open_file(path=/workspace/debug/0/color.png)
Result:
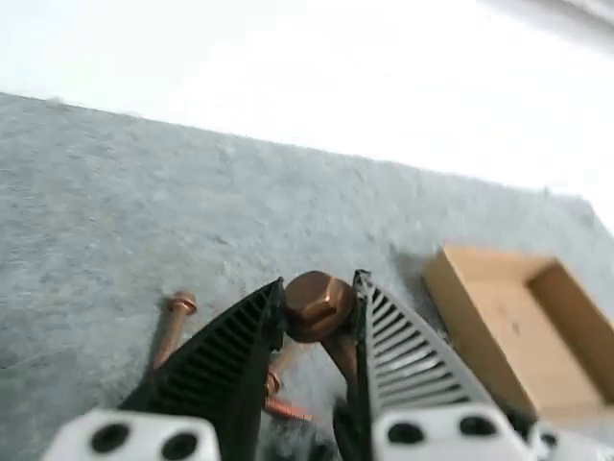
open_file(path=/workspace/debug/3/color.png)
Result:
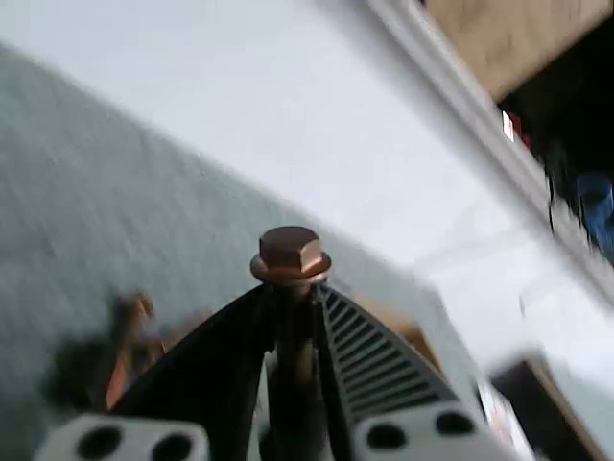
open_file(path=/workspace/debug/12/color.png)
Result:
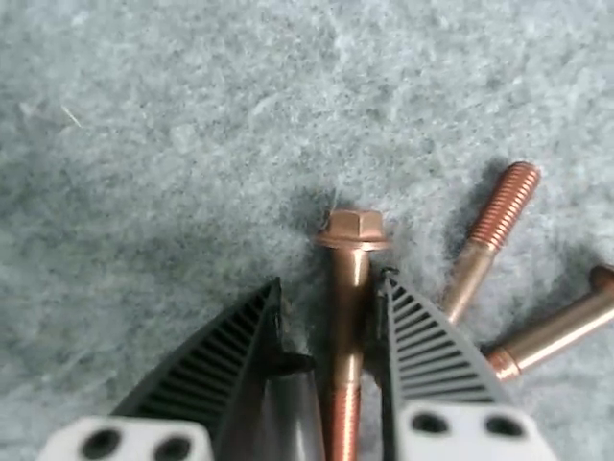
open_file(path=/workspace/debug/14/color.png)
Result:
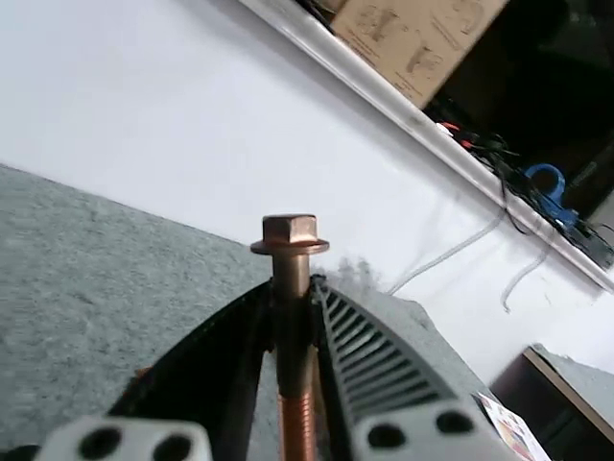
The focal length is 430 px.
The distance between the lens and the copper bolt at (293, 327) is 121 mm.
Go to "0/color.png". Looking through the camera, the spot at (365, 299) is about 118 mm away.
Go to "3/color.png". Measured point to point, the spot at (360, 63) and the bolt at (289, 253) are 425 mm apart.
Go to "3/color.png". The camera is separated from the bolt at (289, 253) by 118 mm.
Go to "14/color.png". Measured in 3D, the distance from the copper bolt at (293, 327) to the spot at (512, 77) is 930 mm.
